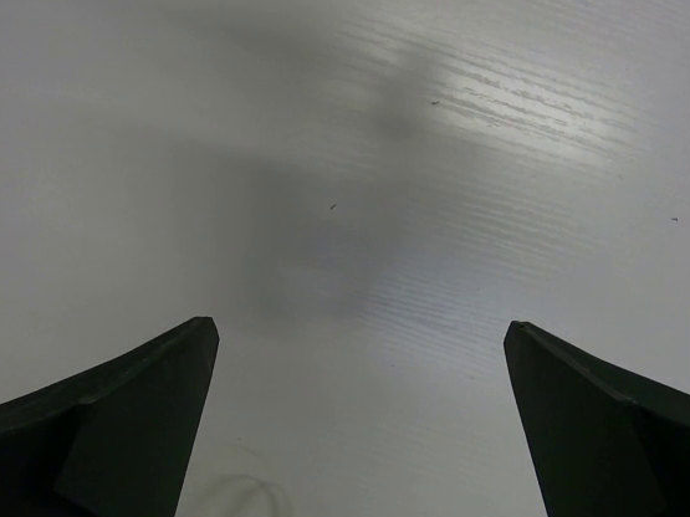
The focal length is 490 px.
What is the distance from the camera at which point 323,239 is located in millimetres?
243

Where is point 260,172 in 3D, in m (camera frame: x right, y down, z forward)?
(-0.040, -0.041, 0.236)

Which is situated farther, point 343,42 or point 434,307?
point 434,307

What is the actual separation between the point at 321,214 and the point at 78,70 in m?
0.130

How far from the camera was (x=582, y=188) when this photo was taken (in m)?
0.219

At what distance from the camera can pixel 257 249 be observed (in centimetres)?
24.9

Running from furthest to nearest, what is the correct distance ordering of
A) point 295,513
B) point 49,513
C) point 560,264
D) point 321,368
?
point 295,513 > point 321,368 > point 560,264 > point 49,513

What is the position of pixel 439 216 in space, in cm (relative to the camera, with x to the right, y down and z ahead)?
(4.5, -2.0, 23.2)

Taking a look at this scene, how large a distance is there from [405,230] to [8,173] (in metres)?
0.203

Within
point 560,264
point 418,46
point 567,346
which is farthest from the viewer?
point 560,264

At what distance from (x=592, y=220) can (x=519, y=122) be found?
58 millimetres

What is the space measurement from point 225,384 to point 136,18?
0.189 meters

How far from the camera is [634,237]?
8.77 inches

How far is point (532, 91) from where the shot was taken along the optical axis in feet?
0.685

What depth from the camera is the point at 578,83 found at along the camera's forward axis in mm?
205

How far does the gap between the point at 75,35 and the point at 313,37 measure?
110 millimetres

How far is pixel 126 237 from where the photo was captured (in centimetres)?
25.6

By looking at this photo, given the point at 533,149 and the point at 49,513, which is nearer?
the point at 49,513

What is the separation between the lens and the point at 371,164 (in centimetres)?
22.8

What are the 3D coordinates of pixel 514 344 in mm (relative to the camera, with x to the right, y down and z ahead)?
(49, 25, 140)

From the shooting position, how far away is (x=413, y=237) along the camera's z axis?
23.7 cm

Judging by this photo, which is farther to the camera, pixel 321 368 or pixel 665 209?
pixel 321 368

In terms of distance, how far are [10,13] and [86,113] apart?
0.051 metres
